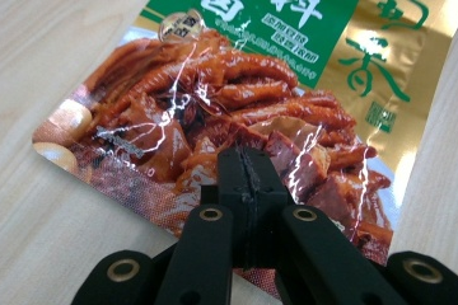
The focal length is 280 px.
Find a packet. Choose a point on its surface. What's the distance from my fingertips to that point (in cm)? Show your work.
Where the fingertips would meet: pixel (239, 171), depth ≈ 11.4 cm
Packet: pixel (298, 79), depth ≈ 14.3 cm
Ahead = object depth - fingertip depth = 14.3 - 11.4 = 2.9 cm
Right of the fingertips ≈ 3.3 cm
Down from the fingertips ≈ -4.6 cm
Straight-line distance = √(ahead² + right² + down²) = √(2.9² + 3.3² + (-4.6)²) = 6.4 cm
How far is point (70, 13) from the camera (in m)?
0.163
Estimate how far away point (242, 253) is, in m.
0.077
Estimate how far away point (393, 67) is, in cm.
15.3
